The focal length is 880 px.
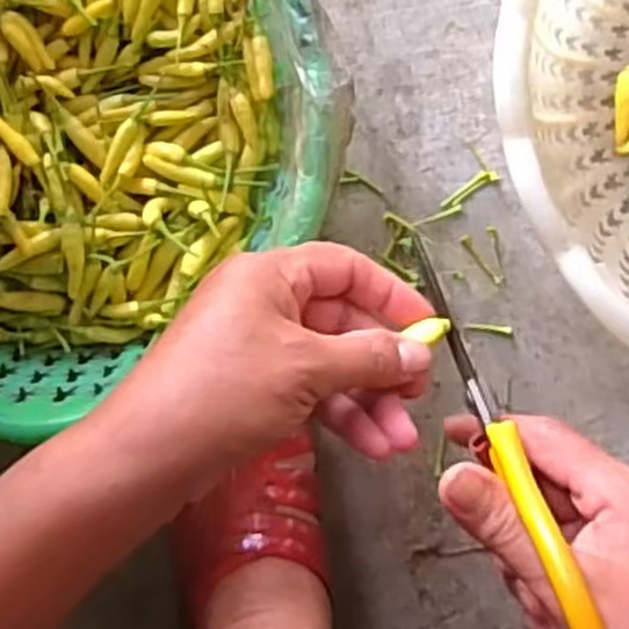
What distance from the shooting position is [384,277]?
373 millimetres

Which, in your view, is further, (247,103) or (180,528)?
(180,528)

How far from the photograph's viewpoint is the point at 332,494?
0.57 m

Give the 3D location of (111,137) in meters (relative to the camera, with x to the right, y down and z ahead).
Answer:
(-0.121, -0.105, 0.506)

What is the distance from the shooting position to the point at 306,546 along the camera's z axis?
20.64 inches

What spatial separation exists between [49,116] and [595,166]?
0.32m

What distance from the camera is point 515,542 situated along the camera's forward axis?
0.34m

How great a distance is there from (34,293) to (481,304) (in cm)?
26.6

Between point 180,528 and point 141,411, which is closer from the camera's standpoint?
point 141,411

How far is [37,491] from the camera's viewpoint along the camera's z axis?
296 millimetres

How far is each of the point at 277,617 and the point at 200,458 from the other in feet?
0.70

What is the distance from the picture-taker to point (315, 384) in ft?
1.06

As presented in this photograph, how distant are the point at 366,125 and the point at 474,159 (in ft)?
0.22

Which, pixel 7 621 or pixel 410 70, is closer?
pixel 7 621

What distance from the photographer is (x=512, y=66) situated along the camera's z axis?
1.375 ft

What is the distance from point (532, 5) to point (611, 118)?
121 millimetres

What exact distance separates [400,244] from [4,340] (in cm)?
24.7

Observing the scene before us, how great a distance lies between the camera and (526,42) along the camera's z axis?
422 mm

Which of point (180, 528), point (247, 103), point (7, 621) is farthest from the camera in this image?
point (180, 528)

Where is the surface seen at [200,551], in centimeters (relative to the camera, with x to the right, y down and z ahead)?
(-6.7, 13.1, 53.0)

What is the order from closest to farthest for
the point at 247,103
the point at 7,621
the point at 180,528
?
the point at 7,621 < the point at 247,103 < the point at 180,528

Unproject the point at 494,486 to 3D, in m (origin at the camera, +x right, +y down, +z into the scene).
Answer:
(0.063, 0.059, 0.337)

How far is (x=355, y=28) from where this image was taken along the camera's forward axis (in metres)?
0.53
